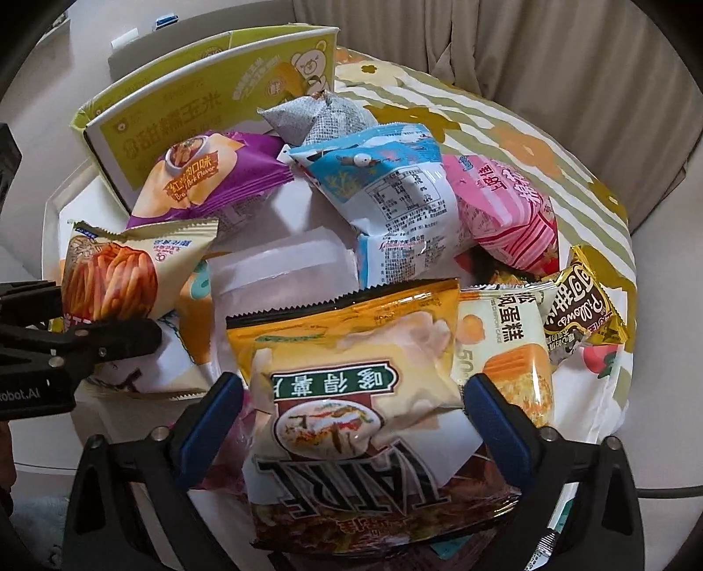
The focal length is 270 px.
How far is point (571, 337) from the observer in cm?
12.1

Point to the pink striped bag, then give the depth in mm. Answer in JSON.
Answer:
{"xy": [505, 207], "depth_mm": 142}

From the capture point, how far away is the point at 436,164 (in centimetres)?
14.3

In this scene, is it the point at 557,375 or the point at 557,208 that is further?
the point at 557,208

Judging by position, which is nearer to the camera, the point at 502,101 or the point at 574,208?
the point at 574,208

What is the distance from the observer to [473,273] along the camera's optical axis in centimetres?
19.3

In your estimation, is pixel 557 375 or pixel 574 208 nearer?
pixel 557 375

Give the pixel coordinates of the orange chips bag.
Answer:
(352, 365)

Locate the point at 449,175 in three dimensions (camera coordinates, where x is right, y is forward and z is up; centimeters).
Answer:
(7.0, 16.9, 8.8)

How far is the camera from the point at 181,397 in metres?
0.124

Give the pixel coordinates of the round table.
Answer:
[606, 202]

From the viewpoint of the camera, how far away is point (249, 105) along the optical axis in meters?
0.210

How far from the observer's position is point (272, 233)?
19.7cm

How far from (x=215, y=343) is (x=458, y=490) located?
143mm

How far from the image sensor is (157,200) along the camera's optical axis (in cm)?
13.7

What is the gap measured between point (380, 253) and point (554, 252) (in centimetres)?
13.6

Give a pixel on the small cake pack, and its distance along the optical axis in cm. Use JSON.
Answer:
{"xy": [505, 352], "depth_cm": 10.7}

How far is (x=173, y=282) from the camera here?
0.111 meters

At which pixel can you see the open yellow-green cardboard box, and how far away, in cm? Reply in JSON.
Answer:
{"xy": [185, 114], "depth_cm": 16.3}

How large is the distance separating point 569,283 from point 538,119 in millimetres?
1176

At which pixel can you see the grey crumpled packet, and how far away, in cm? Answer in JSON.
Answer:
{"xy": [321, 114], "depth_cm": 16.8}

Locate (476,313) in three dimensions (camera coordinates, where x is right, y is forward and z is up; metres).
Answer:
(0.063, 0.125, -0.007)

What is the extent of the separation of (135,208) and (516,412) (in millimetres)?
234
